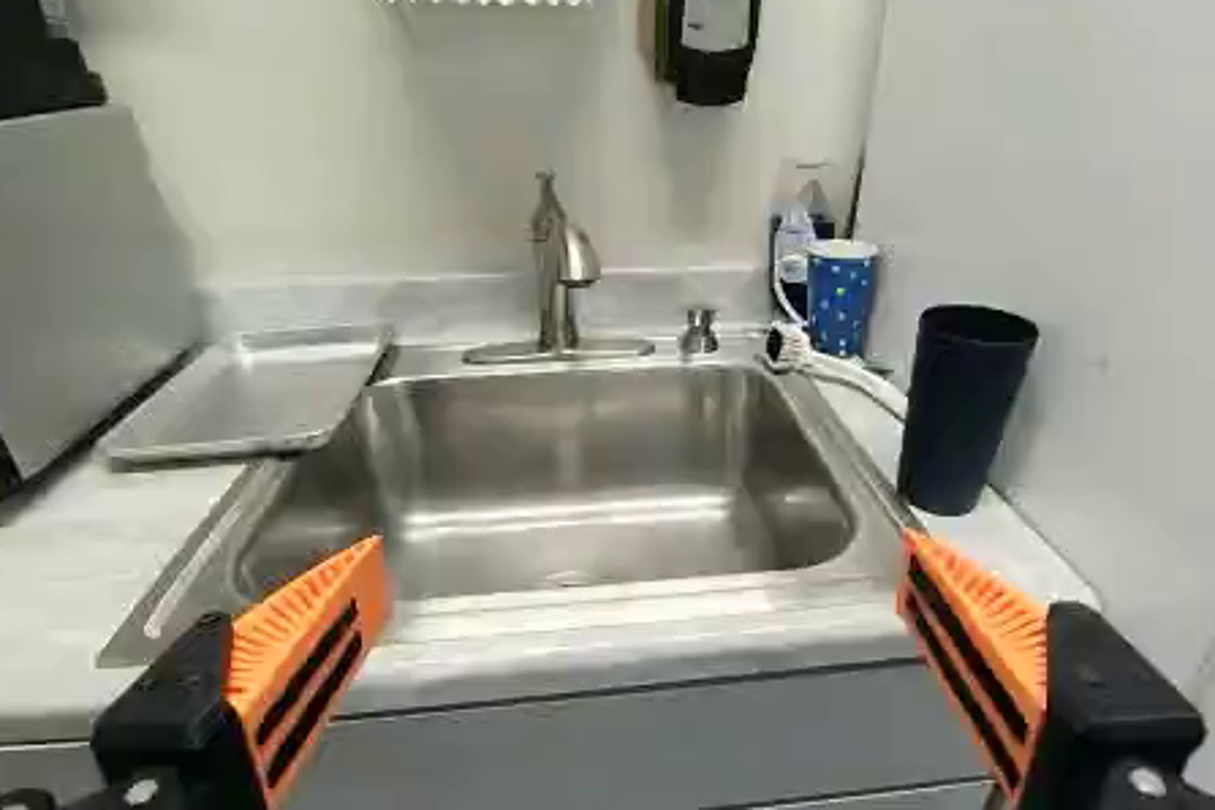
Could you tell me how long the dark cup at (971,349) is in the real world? 18.2 cm
